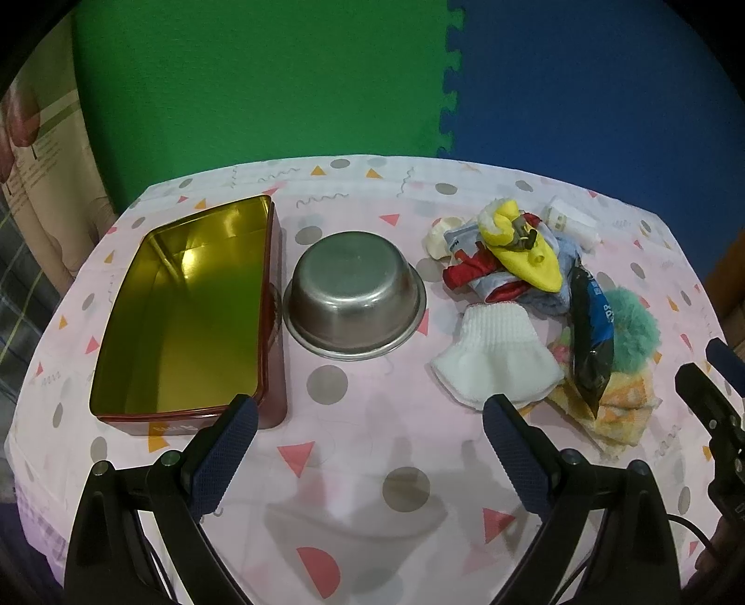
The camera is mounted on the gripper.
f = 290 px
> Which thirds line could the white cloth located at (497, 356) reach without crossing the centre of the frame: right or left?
right
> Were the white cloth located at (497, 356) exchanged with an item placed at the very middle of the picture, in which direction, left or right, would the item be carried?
right
